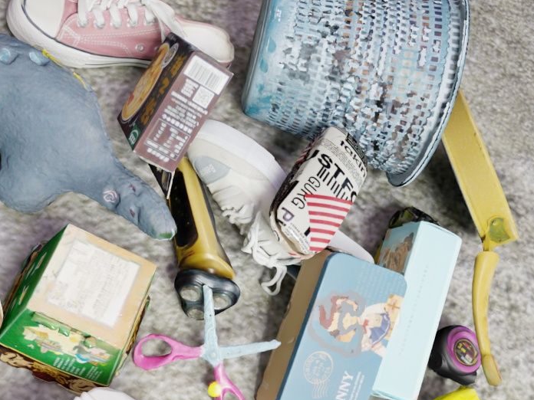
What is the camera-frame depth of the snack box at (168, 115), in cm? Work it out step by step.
Opposite edges: (171, 32), (167, 197)
Real size parallel to the image plane ~ 15.2 cm
Apparent size = sqrt((171 - 167)**2 + (197 - 32)**2) = 165 px
Focal length ~ 700 px
Distance from the camera = focal length * real size / apparent size = 700 * 15.2 / 165 = 64.5 cm
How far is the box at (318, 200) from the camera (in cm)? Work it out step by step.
Opposite edges: (350, 136), (285, 251)
Real size parallel to the image plane ~ 12.3 cm
Apparent size = sqrt((350 - 285)**2 + (251 - 136)**2) = 132 px
Distance from the camera = focal length * real size / apparent size = 700 * 12.3 / 132 = 65.2 cm
